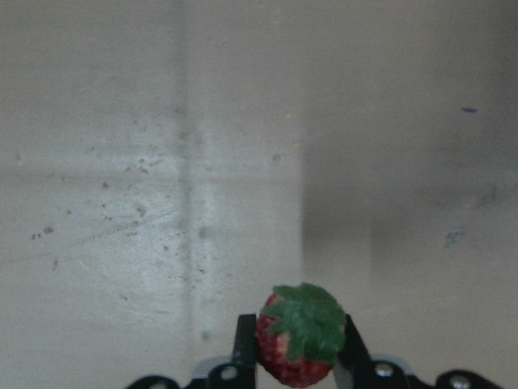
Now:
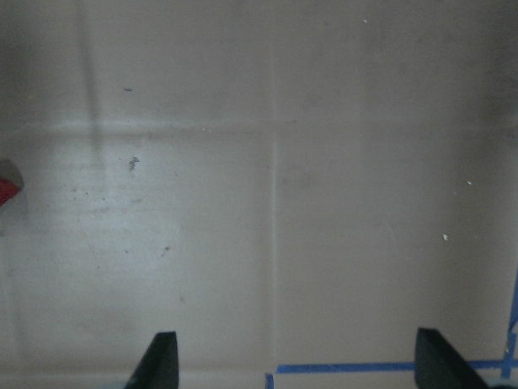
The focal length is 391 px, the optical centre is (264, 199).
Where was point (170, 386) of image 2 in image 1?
on the gripper
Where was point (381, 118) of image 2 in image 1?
out of view
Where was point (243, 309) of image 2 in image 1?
out of view
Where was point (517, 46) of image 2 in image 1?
out of view
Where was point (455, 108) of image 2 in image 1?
out of view
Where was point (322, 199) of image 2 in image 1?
out of view
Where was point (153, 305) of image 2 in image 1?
out of view
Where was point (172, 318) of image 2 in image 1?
out of view
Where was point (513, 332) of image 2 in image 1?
out of view
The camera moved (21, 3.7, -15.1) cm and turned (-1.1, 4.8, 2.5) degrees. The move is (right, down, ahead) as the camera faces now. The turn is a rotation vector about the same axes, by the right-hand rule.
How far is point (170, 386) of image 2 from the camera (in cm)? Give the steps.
Same point in image 1: it moves with the camera, so can't triangulate
Depth by eye ≈ 13.6 cm
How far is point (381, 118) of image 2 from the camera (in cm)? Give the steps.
Same point in image 1: out of view, so can't triangulate
Depth by eye ≈ 33.1 cm
